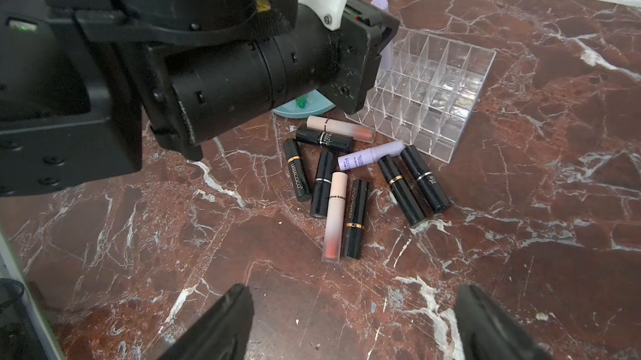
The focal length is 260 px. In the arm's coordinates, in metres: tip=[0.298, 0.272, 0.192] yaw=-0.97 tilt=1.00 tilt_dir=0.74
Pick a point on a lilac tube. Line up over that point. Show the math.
Lilac tube: at (365, 157)
Spot straight below the gripper: (393, 302)
Offset right in the image ≈ -0.023 m
Offset up in the image ≈ 0.142 m
Image right, in the arm's axes = (cos(yaw), sin(yaw)) = (cos(-0.97), sin(-0.97)) = (0.565, -0.825)
Image up, in the arm's axes = (-sin(yaw), cos(yaw)) = (0.825, 0.565)
Move = offset right × image right + offset up × image up = -0.023 × (0.565, -0.825) + 0.142 × (0.825, 0.565) = (0.104, 0.099) m
New position = tip + move = (0.298, 0.272) + (0.104, 0.099) = (0.402, 0.371) m
Length of the move = √(0.104² + 0.099²) = 0.144 m
Lined up already (within 0.02 m)? 0.144 ≥ 0.02, so no
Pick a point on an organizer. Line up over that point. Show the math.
Organizer: at (421, 97)
Spot straight below the gripper: (393, 302)
Offset right in the image ≈ 0.051 m
Offset up in the image ≈ 0.209 m
Image right, in the arm's axes = (cos(yaw), sin(yaw)) = (cos(-0.97), sin(-0.97)) = (0.565, -0.825)
Image up, in the arm's axes = (-sin(yaw), cos(yaw)) = (0.825, 0.565)
Move = offset right × image right + offset up × image up = 0.051 × (0.565, -0.825) + 0.209 × (0.825, 0.565) = (0.201, 0.076) m
New position = tip + move = (0.298, 0.272) + (0.201, 0.076) = (0.499, 0.348) m
Length of the move = √(0.201² + 0.076²) = 0.215 m
Lined up already (within 0.02 m)? 0.215 ≥ 0.02, so no
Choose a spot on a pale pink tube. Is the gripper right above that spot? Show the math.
Pale pink tube: at (336, 203)
Spot straight below the gripper: (393, 302)
Offset right in the image ≈ -0.056 m
Offset up in the image ≈ 0.090 m
Image right, in the arm's axes = (cos(yaw), sin(yaw)) = (cos(-0.97), sin(-0.97)) = (0.565, -0.825)
Image up, in the arm's axes = (-sin(yaw), cos(yaw)) = (0.825, 0.565)
Move = offset right × image right + offset up × image up = -0.056 × (0.565, -0.825) + 0.090 × (0.825, 0.565) = (0.043, 0.097) m
New position = tip + move = (0.298, 0.272) + (0.043, 0.097) = (0.341, 0.369) m
Length of the move = √(0.043² + 0.097²) = 0.106 m
Lined up (within 0.02 m)? 0.106 ≥ 0.02, so no
